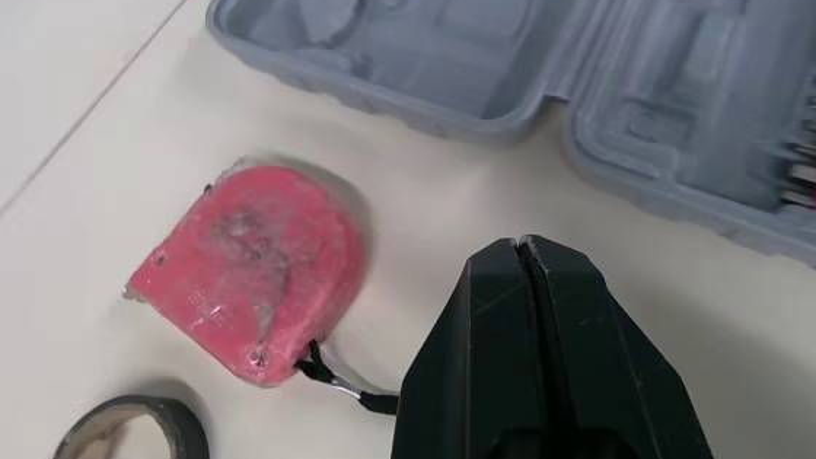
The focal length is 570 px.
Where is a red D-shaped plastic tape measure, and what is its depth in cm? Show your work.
Location: (260, 270)
Edges: (201, 344), (319, 184)
Apparent size = √((319 - 201)² + (344 - 184)²) = 199 px
True size ≈ 5.7 cm
Distance = focal length · true size / apparent size = 570 · 5.7 / 199 = 16.3 cm
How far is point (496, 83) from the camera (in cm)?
18.8
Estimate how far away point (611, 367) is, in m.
0.064
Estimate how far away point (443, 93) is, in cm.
19.1
